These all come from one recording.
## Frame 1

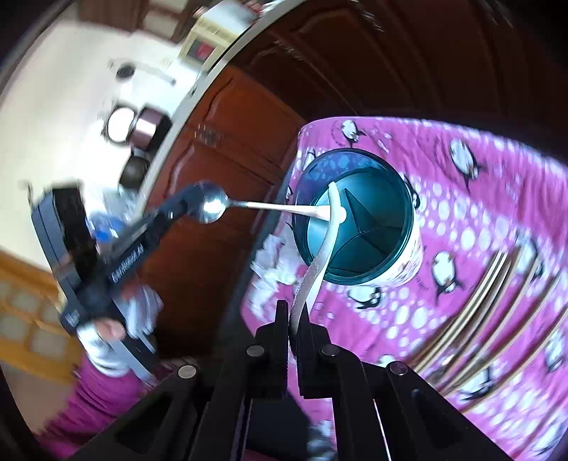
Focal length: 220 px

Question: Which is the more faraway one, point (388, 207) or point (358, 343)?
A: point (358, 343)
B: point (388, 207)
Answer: A

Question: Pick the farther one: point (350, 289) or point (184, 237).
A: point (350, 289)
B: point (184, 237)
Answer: B

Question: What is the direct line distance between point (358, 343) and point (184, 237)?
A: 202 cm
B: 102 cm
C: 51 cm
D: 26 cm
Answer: B

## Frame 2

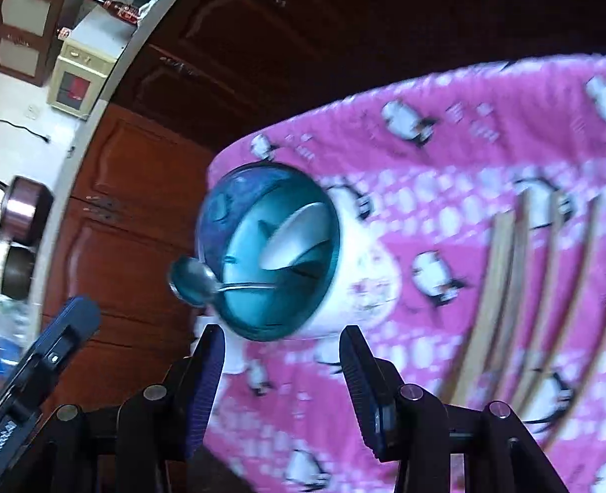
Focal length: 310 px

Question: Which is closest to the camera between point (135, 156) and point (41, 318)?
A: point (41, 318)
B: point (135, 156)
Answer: A

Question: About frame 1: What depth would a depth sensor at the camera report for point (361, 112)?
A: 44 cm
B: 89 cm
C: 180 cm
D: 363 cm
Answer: B

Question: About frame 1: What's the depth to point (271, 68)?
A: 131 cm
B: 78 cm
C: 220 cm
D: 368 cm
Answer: B

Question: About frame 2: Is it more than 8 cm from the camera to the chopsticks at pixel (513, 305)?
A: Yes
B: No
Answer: A

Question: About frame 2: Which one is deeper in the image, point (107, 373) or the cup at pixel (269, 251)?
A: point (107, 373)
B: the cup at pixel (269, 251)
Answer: A

